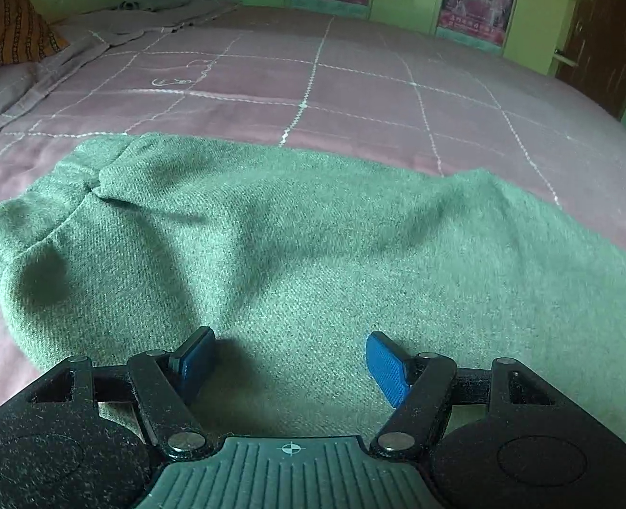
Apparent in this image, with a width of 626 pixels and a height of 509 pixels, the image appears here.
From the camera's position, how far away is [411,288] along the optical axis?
19.2cm

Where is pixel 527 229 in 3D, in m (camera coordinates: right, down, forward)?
(0.176, -0.019, 0.252)

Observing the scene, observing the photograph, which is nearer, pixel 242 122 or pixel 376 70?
pixel 242 122

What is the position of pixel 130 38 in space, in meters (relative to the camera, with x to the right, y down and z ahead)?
(-0.364, -0.441, 0.553)

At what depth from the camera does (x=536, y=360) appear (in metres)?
0.17

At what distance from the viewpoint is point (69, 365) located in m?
0.08

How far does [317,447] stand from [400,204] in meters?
0.19

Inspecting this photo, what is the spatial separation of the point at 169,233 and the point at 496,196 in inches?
9.86

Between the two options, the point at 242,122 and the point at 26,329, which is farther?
the point at 242,122

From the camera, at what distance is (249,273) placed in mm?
173

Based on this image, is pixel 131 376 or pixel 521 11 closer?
pixel 131 376

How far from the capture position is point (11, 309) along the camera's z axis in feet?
0.36

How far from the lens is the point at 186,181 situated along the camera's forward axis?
0.20 m

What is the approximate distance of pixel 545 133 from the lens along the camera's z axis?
0.47 metres

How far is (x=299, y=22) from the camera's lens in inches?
29.72

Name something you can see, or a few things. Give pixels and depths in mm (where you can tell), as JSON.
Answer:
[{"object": "pink quilted bed", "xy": [340, 80], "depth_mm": 465}, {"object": "brown door", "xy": [612, 17]}]

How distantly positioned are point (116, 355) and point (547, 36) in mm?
2374

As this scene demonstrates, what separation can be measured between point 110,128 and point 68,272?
24.7 cm
